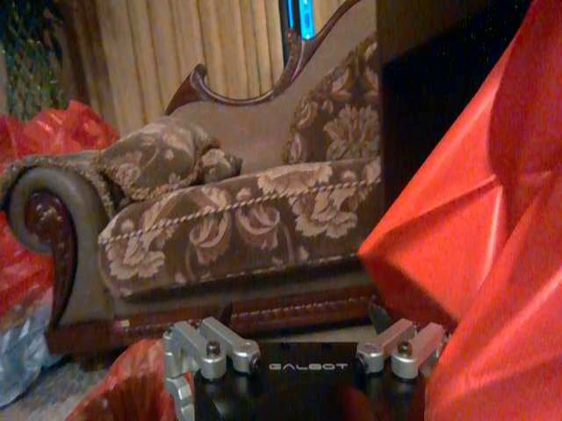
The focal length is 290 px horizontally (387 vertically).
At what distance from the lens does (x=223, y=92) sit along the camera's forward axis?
2.280m

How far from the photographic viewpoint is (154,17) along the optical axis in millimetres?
2182

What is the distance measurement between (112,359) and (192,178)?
61.5 centimetres

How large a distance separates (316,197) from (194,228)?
384 mm

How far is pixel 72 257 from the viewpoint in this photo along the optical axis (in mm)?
979

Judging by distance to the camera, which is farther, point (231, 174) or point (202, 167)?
point (231, 174)

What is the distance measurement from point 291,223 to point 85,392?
845mm

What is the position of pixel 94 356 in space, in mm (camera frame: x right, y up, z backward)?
(-738, -409, -1101)

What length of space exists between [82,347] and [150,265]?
0.429 meters

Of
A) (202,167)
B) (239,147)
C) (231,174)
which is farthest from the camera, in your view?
(239,147)

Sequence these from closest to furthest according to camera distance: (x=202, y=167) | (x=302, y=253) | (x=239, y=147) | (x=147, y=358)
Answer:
1. (x=147, y=358)
2. (x=302, y=253)
3. (x=202, y=167)
4. (x=239, y=147)

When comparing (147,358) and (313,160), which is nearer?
(147,358)

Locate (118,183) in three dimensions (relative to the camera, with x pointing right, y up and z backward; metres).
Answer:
(-0.581, 0.086, -0.993)

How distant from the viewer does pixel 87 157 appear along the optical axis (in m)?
1.005

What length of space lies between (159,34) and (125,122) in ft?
1.991

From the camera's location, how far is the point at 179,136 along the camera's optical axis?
4.055 feet

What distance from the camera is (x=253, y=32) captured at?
7.107 feet

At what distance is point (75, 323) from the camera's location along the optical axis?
40.86 inches

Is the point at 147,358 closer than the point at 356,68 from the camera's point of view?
Yes

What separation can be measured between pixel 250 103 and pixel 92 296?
3.755 ft

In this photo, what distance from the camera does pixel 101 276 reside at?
930 mm

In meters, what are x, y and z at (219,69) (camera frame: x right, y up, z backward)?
(-0.503, 0.866, -2.238)

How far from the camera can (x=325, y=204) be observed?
859mm
